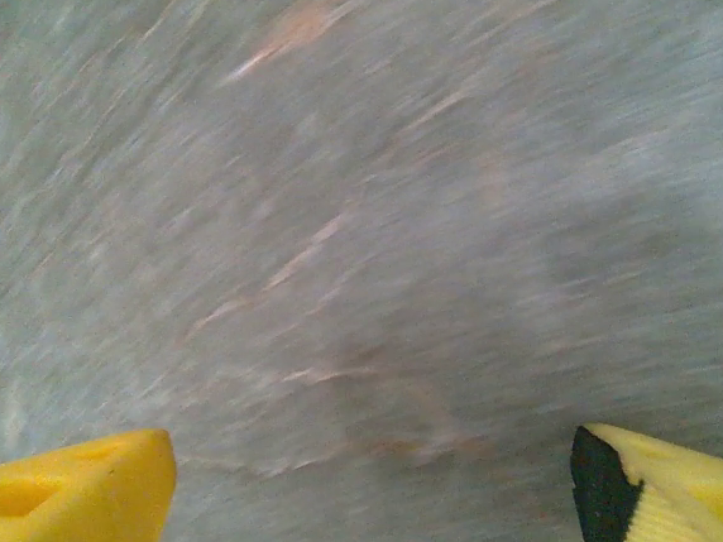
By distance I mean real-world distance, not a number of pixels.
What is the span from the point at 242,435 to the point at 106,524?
0.055 meters

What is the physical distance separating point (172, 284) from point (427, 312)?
7.5cm

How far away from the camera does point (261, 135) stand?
125 mm

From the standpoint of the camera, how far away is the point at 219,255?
0.132 metres

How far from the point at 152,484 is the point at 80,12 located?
144 mm

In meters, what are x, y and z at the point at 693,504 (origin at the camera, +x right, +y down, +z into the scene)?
(0.043, 0.030, 0.064)

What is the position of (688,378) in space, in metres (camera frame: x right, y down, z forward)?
(0.057, 0.019, 0.087)

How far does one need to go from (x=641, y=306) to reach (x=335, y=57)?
8.4 cm

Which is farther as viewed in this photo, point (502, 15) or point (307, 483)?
point (307, 483)

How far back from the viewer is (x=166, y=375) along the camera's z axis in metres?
0.141

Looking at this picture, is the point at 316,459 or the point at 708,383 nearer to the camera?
the point at 708,383

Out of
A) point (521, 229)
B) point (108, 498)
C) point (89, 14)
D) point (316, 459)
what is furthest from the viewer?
point (89, 14)

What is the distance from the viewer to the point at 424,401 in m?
0.108

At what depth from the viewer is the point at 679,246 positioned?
0.087 meters

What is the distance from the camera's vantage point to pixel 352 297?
11.5 centimetres

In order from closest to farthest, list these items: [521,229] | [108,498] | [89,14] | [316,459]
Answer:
[108,498]
[521,229]
[316,459]
[89,14]

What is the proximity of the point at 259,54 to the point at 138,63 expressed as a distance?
0.044m

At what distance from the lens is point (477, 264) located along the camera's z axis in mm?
102

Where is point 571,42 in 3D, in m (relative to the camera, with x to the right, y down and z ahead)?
(0.040, -0.043, 0.093)

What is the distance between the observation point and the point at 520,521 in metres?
0.100

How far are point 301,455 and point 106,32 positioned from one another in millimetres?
136

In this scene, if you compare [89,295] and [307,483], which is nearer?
[307,483]

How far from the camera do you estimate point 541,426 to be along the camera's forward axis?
9.8cm
